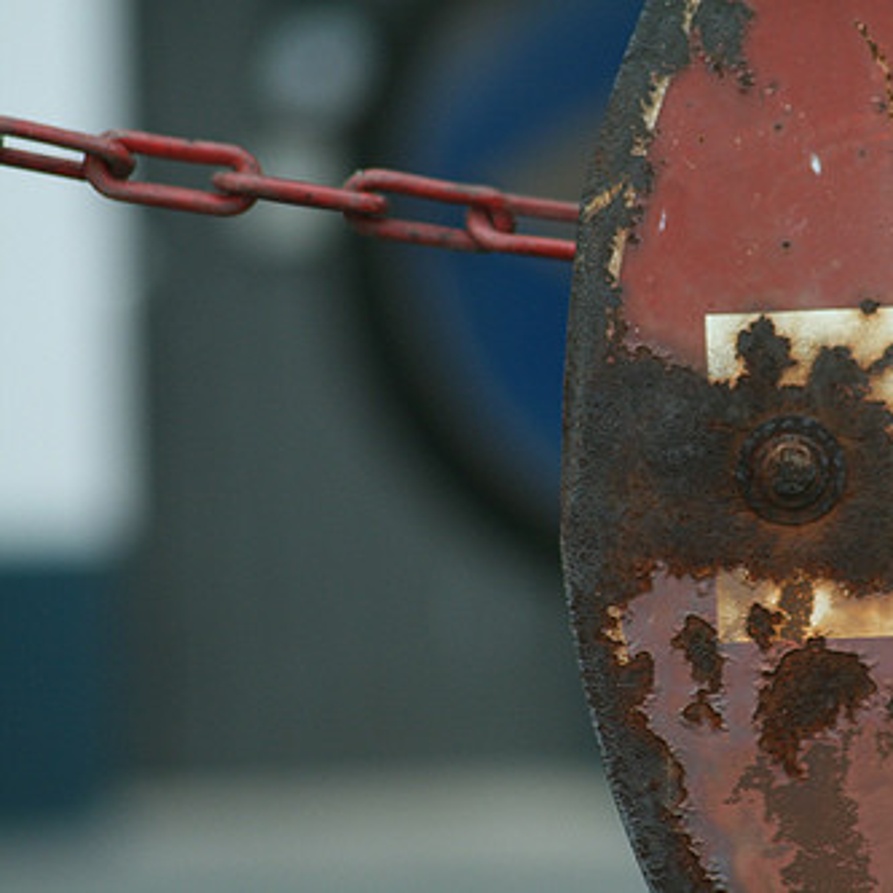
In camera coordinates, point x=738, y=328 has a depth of sixty-eight centimetres.
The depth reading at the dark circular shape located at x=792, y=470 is sixty-seven centimetres.
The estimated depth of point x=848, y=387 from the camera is sixty-eight centimetres.
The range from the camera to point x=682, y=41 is sixty-eight centimetres.
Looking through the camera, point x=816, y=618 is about sixty-eight centimetres away.
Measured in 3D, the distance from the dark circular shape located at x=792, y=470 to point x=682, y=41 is ten centimetres.
